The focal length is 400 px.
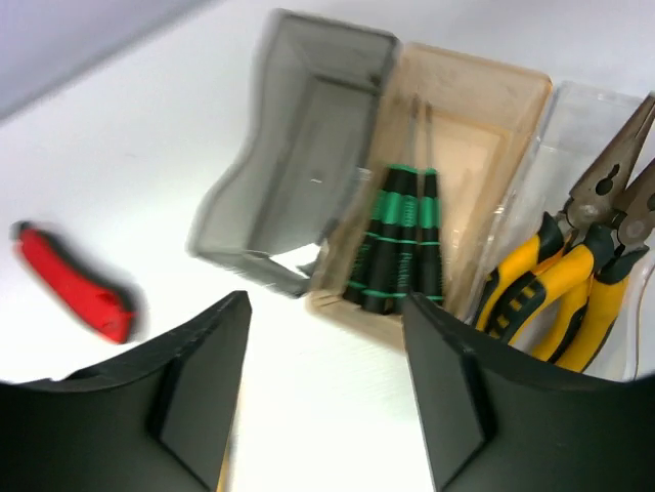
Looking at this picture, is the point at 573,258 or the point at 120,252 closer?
the point at 573,258

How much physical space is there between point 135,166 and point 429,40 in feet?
0.835

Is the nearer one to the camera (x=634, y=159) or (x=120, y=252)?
(x=634, y=159)

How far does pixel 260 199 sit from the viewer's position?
0.983 feet

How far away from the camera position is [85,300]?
31.4 centimetres

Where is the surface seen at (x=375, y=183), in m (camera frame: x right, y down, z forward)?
(0.035, -0.041, 0.278)

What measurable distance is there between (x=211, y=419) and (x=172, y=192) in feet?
0.847

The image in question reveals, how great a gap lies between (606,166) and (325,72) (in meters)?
0.191

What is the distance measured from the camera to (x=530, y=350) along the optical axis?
0.815ft

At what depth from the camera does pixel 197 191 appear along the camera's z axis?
323 millimetres

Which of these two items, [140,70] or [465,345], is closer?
[465,345]

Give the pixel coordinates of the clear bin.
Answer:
(588, 127)

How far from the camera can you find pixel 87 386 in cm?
6.1

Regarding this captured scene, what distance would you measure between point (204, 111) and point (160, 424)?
0.299m

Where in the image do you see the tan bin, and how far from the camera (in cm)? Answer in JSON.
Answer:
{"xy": [481, 103], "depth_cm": 24.9}

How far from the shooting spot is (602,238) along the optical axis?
0.195 metres

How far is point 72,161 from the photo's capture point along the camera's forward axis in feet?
1.174

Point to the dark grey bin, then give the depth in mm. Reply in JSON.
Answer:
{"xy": [308, 154], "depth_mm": 301}

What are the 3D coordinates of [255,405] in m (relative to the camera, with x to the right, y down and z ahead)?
(-0.050, 0.117, 0.294)

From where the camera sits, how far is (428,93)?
26.5cm
